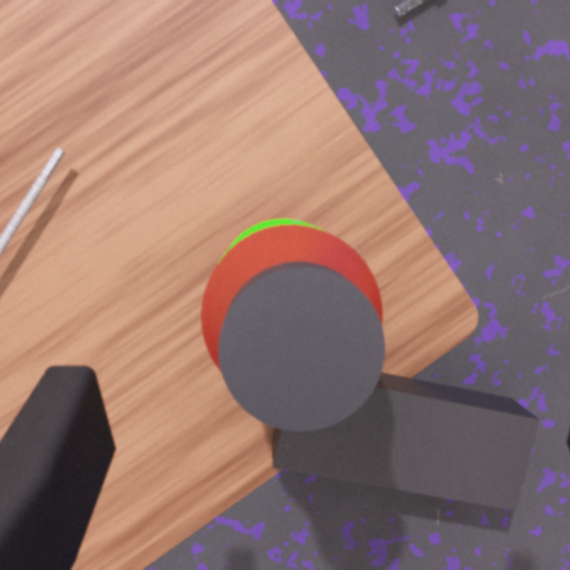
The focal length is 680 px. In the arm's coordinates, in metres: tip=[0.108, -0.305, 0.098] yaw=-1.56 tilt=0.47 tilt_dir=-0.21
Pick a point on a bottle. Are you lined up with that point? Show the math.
Bottle: pixel (295, 325)
Spot straight below the gripper: (339, 407)
Gap right in the picture: about -0.008 m
Gap up in the picture: about 0.016 m
Picture right, in the arm's axes = (cos(yaw), sin(yaw)) = (cos(-1.56), sin(-1.56)) = (0.011, -1.000)
Picture up, in the arm's axes = (-sin(yaw), cos(yaw)) = (1.000, 0.011)
Move = gap right * picture right + gap up * picture up = -0.008 * (0.011, -1.000) + 0.016 * (1.000, 0.011) = (0.016, 0.008) m
Goal = tip + move = (0.108, -0.305) + (0.016, 0.008) = (0.124, -0.297) m
Distance to move = sqrt(0.016^2 + 0.008^2) = 0.018 m
Lined up (within 0.02 m)? 0.018 < 0.02, so yes
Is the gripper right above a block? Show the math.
Block: pixel (422, 443)
Spot straight below the gripper: (339, 407)
Gap right in the picture: about 0.038 m
Gap up in the picture: about -0.042 m
Picture right, in the arm's axes = (cos(yaw), sin(yaw)) = (cos(-1.56), sin(-1.56)) = (0.011, -1.000)
Picture up, in the arm's axes = (-sin(yaw), cos(yaw)) = (1.000, 0.011)
Move = gap right * picture right + gap up * picture up = 0.038 * (0.011, -1.000) + (-0.042) * (1.000, 0.011) = (-0.042, -0.038) m
Goal = tip + move = (0.108, -0.305) + (-0.042, -0.038) = (0.066, -0.343) m
Distance to move = sqrt((-0.042)^2 + (-0.038)^2) = 0.057 m
Lined up (within 0.02 m)? 0.057 >= 0.02, so no
